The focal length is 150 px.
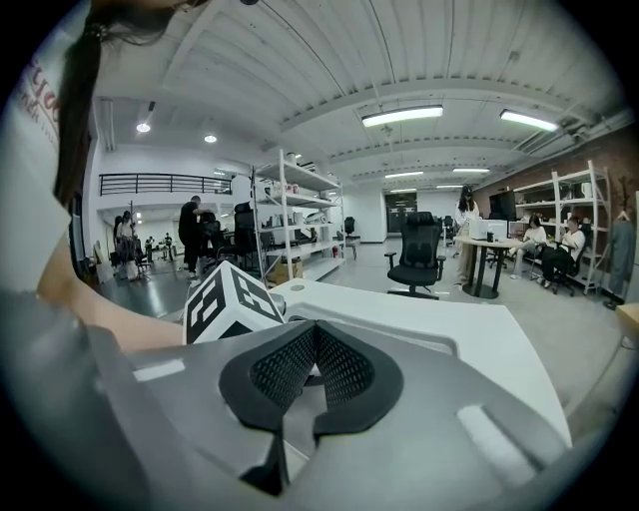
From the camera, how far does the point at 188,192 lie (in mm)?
4481

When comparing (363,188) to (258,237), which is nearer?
(258,237)

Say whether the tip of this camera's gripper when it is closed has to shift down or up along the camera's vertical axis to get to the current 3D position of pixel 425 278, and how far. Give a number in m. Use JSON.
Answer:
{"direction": "down", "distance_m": 0.174}

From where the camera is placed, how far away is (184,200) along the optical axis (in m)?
4.414

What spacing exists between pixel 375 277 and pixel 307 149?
2663 mm

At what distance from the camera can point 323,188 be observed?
2.725 metres

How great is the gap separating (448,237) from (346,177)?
4004 mm

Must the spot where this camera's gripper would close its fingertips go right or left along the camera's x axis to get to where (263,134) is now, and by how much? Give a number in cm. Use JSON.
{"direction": "left", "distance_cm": 86.4}

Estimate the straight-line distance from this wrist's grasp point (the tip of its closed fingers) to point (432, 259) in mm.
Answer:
1637

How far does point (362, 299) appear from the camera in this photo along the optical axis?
1.231ft

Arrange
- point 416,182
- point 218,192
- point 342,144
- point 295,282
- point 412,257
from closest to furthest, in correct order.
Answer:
point 295,282 → point 412,257 → point 342,144 → point 416,182 → point 218,192

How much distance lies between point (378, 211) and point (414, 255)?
11.881ft

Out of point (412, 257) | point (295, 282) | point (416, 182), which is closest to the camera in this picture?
point (295, 282)

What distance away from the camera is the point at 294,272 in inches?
64.02

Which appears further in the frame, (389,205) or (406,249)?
(389,205)

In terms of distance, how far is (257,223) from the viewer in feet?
5.720

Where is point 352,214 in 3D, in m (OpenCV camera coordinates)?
(1.108, -1.318, 4.994)

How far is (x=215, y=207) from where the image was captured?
557.3 centimetres

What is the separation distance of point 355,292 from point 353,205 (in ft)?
16.171

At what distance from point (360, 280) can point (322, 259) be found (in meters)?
0.997

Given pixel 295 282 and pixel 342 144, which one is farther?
pixel 342 144

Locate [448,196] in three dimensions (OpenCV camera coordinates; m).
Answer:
(4.323, -1.908, 4.002)

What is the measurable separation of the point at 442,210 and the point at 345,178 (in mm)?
3470

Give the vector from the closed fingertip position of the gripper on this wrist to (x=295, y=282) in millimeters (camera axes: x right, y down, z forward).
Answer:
(-87, 59, 438)

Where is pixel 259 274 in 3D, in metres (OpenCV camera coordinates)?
(-0.823, 0.300, 1.928)

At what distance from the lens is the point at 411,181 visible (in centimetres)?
434.9

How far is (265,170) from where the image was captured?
156.6 cm
